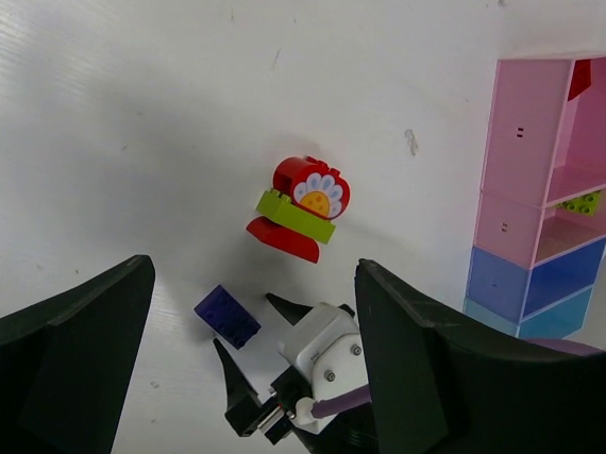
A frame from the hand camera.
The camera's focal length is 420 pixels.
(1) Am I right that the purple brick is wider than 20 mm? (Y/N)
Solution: Y
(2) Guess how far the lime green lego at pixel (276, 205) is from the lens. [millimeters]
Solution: From the lens, the lime green lego at pixel (276, 205) is about 338 mm away.
